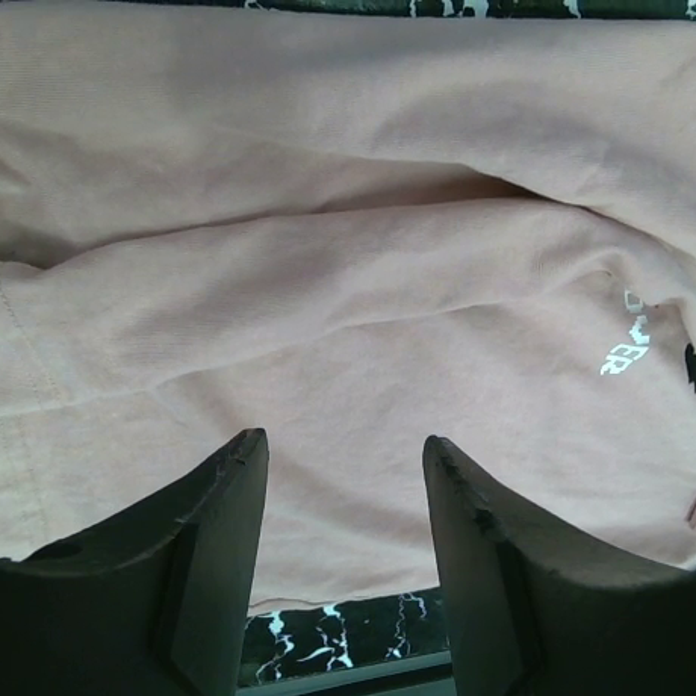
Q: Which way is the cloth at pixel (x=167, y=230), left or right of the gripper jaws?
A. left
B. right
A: A.
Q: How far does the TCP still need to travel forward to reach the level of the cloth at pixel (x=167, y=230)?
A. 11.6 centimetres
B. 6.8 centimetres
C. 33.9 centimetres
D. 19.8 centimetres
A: B.
